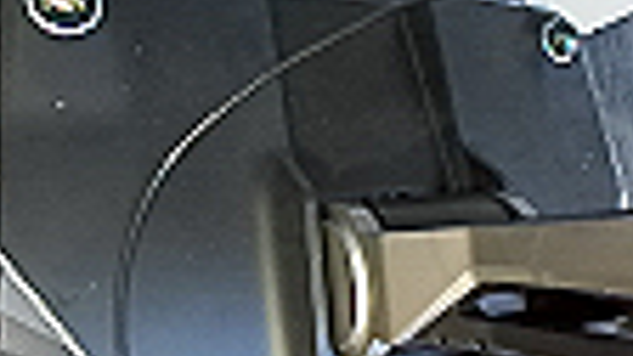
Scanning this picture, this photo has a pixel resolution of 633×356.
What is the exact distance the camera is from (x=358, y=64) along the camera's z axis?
0.554 meters

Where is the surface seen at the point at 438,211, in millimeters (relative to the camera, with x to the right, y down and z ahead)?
(96, 27, 394)

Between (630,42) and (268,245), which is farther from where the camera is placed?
(630,42)

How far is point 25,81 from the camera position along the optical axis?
389 mm

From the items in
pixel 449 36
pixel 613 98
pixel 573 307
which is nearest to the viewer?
pixel 573 307

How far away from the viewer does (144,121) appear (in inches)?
16.27

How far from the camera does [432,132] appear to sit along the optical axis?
0.552m

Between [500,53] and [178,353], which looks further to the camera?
[500,53]

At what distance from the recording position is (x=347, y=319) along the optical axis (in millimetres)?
368

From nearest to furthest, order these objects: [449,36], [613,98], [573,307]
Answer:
[573,307] < [449,36] < [613,98]

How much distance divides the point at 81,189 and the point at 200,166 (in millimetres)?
89

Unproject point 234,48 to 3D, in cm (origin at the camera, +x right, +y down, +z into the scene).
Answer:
(-7.3, -11.7, 46.2)

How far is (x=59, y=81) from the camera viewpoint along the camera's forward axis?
398 mm

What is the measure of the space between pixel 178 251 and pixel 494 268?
238 millimetres

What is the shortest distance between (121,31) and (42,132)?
0.349ft

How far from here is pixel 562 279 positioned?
9.27 inches

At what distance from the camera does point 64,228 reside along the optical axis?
372mm

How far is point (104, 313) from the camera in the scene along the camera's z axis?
366mm

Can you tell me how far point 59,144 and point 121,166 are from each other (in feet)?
0.151

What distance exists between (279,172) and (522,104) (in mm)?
315

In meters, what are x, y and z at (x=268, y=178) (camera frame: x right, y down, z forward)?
(-0.040, 0.000, 0.435)

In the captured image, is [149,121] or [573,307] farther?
[149,121]
